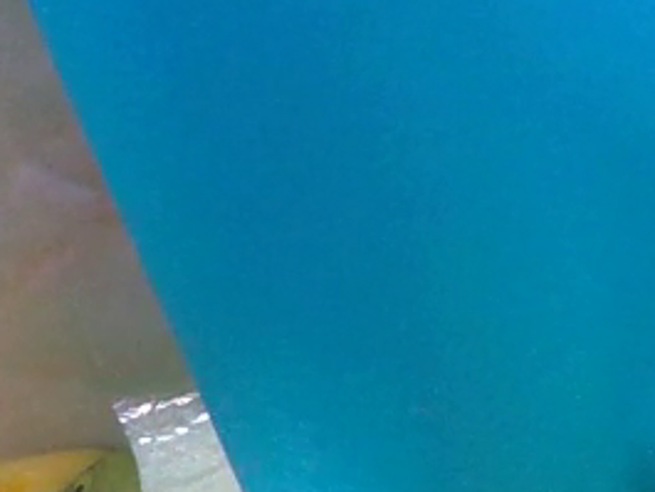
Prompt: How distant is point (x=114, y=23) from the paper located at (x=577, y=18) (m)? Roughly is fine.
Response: Roughly 0.04 m

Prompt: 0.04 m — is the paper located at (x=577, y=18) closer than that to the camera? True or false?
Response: False

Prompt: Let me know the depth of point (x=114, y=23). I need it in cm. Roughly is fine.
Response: Roughly 7 cm

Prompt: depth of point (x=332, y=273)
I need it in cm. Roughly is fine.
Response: Roughly 9 cm

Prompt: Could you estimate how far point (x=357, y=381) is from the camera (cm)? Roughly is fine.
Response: Roughly 9 cm

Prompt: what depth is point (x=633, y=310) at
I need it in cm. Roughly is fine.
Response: Roughly 9 cm

